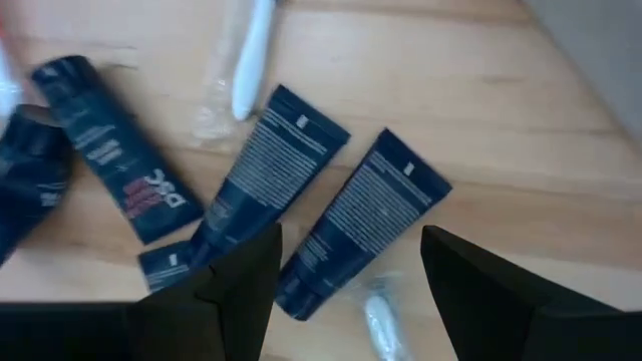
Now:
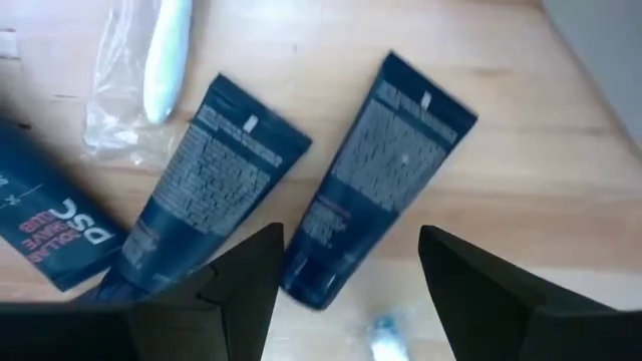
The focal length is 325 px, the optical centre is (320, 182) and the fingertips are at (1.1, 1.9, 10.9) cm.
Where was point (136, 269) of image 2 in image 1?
[214, 232]
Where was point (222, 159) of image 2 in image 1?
[280, 149]
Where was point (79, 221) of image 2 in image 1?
[163, 187]
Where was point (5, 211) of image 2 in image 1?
[117, 175]
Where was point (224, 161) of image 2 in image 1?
[282, 150]
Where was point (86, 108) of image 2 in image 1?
[196, 108]
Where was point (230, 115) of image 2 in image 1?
[287, 115]
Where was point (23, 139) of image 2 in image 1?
[130, 125]
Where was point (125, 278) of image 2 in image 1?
[206, 238]
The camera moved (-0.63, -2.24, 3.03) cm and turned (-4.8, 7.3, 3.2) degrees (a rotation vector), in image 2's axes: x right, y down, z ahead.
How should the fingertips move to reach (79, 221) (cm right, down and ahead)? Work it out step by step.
In image 1: (163, 187)
Lens distortion: small
With the camera's turn undone = (163, 187) rotated by (4.8, -7.3, -3.2) degrees = (108, 170)
Disparity in y = 170 - 221 = -51 px
Pixels from centre = 170 - 182 = -12 px
Depth = (focal length × move down - pixels from centre × move ahead) / disparity = (325 × (-2.24) - (-12) × 3.03) / (-51) = (-728 - (-36.36)) / (-51) = -691.64 / (-51) = 13.6 cm
Right of the camera = (x - centre x) × depth / focal length = (79 - 320) × 13.6 / 325 = -10.1 cm
Down from the camera = (y - centre y) × depth / focal length = (221 - 182) × 13.6 / 325 = 1.6 cm
Offset = (right, down, depth) - fingertips = (-10.1, 1.6, 13.6) - (1.1, 1.9, 10.9) = (-11.2, -0.3, 2.7) cm
Would closing now pinch that exact spot? no
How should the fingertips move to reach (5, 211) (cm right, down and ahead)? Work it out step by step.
In image 1: (117, 175)
Lens distortion: small
With the camera's turn undone = (117, 175) rotated by (4.8, -7.3, -3.2) degrees = (52, 159)
Disparity in y = 159 - 211 = -52 px
Pixels from centre = 159 - 182 = -23 px
Depth = (focal length × move down - pixels from centre × move ahead) / disparity = (325 × (-2.24) - (-23) × 3.03) / (-52) = (-728 - (-69.69)) / (-52) = -658.31 / (-52) = 12.7 cm
Right of the camera ≈ -12.5 cm
Down from the camera ≈ 1.1 cm
Offset = (right, down, depth) - fingertips = (-12.5, 1.1, 12.7) - (1.1, 1.9, 10.9) = (-13.6, -0.8, 1.8) cm
Would closing now pinch that exact spot? no
